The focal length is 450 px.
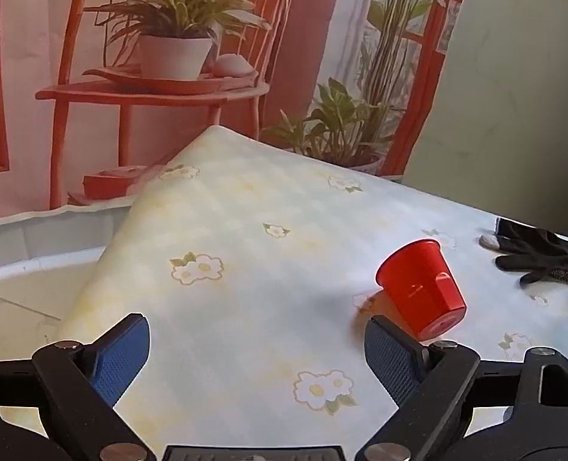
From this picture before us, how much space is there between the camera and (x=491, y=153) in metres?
1.470

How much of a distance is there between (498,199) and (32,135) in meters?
1.535

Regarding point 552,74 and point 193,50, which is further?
point 552,74

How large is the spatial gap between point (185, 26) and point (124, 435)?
79.6 cm

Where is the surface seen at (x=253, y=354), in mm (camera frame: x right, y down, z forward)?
(-22, 90, 317)

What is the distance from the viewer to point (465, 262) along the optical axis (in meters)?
0.475

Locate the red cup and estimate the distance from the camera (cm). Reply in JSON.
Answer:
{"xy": [422, 291], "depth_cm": 35.0}

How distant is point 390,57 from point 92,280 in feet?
2.938

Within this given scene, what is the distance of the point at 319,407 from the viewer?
0.293 m

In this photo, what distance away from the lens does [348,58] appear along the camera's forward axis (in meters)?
0.952

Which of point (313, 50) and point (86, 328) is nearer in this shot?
point (86, 328)

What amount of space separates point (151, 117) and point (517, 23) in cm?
117.1

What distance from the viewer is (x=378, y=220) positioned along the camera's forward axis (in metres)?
0.501

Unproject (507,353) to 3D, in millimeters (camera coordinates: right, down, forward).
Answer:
(209, 115, 371)

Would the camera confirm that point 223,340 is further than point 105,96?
No

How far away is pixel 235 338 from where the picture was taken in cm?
32.5

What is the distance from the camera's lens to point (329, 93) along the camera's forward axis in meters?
0.989

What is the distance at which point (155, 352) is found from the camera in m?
0.298
